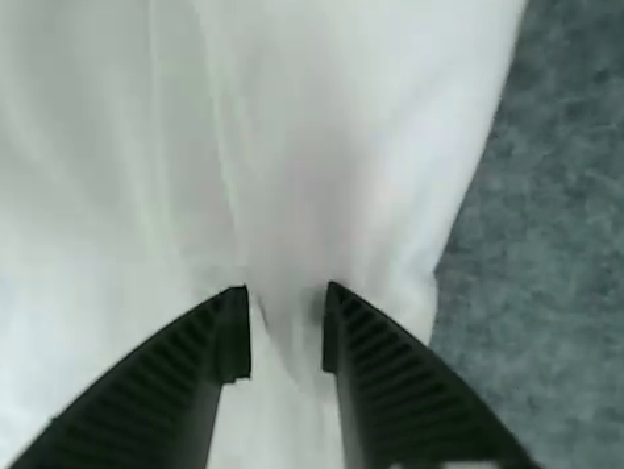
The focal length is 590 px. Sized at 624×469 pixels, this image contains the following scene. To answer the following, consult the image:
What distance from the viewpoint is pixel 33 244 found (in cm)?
14.2

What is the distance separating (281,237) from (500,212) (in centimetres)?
5.1

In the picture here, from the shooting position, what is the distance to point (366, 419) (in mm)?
93

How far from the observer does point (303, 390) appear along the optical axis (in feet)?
0.481

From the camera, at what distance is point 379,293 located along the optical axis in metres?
0.138

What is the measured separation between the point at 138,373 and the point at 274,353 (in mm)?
48

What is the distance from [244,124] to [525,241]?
0.232ft

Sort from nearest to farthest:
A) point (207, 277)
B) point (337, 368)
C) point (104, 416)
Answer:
point (104, 416) < point (337, 368) < point (207, 277)

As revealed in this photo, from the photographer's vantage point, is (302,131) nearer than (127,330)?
Yes

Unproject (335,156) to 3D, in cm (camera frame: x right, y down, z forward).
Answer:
(0.5, -1.7, 12.9)

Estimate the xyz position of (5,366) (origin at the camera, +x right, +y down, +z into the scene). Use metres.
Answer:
(-0.080, 0.034, 0.154)

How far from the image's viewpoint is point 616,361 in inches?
6.00

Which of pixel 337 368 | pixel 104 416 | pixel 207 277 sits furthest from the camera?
pixel 207 277

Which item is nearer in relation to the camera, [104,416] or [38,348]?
[104,416]

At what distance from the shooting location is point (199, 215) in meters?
0.135

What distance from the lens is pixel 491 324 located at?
149 mm

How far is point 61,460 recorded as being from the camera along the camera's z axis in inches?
3.19

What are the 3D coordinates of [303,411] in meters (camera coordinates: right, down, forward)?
(-0.002, 0.043, 0.148)

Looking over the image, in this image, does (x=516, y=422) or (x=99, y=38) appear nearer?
(x=99, y=38)

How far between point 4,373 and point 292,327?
78mm

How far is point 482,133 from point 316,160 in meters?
0.036

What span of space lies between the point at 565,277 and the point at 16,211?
13.2 cm

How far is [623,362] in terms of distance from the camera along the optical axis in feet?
0.500
